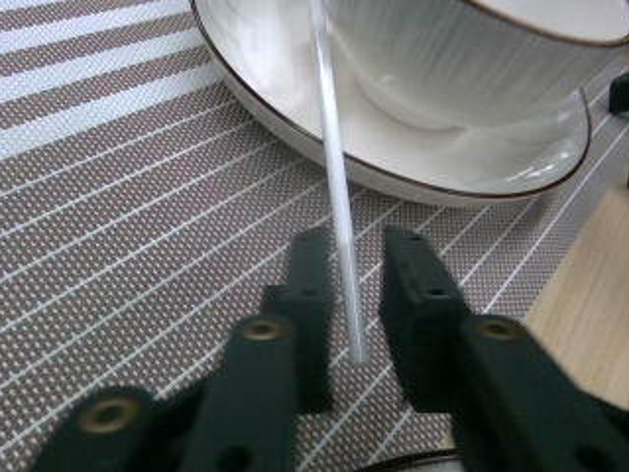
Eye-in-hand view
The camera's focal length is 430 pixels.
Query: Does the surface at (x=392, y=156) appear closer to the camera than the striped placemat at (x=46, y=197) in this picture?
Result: no
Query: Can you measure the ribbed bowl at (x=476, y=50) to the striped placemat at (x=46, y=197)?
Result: ~136 mm
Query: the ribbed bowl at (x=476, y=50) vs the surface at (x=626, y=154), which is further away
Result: the surface at (x=626, y=154)
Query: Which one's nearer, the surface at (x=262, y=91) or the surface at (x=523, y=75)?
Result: the surface at (x=523, y=75)
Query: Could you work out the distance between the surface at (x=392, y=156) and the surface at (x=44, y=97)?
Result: ~131 mm
